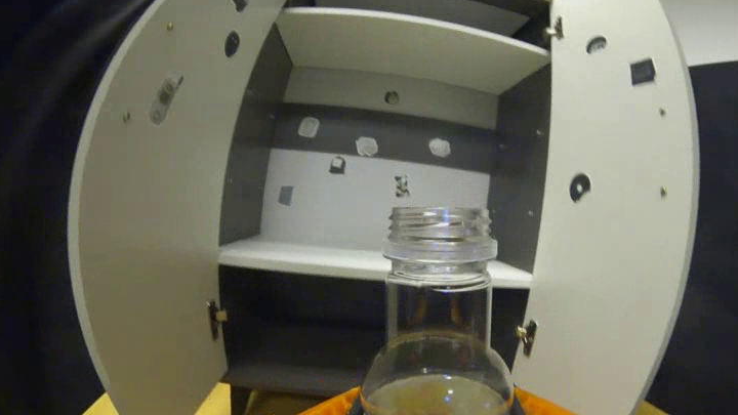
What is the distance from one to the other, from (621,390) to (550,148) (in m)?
0.383

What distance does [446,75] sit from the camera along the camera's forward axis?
0.648 metres

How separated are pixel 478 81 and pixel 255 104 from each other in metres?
0.460

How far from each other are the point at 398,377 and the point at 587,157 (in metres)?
0.381

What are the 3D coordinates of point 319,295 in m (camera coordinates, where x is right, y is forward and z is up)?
(-0.107, 0.646, -0.200)

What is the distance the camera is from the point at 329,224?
0.687 m

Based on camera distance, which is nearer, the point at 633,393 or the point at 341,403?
the point at 341,403

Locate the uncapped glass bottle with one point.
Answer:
[439, 366]

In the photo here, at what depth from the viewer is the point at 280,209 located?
67.9cm

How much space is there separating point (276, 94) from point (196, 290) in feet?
1.470

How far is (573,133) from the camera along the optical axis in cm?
37.2

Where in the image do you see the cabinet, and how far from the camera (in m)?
[398,131], 0.690 m

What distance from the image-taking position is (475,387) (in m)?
0.090

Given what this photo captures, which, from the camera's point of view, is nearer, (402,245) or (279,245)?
(402,245)

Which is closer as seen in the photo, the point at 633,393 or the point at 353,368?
the point at 633,393

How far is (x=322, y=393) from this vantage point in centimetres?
38.6

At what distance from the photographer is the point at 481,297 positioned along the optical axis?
0.310ft

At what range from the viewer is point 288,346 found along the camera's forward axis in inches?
20.19

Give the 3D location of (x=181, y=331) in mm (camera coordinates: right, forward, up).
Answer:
(-224, 309, -147)
